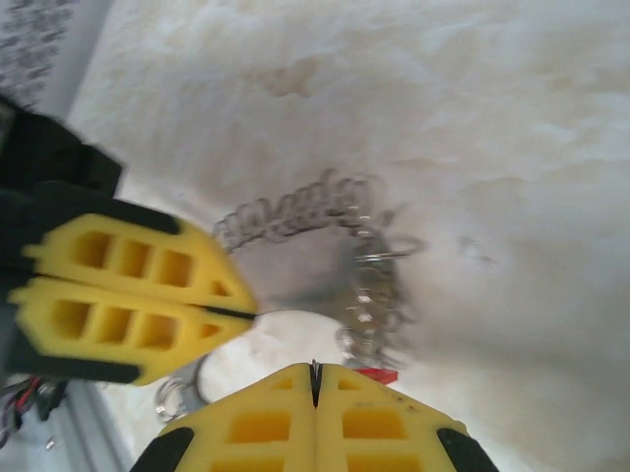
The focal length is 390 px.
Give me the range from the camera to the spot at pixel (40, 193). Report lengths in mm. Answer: 105 millimeters
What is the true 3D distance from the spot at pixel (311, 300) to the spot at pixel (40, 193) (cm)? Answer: 12.1 centimeters
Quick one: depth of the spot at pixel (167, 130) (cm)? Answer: 34.7 centimeters
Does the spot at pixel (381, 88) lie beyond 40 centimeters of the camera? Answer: nope
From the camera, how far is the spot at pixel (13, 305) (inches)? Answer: 4.0 inches
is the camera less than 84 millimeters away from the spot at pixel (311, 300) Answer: nope
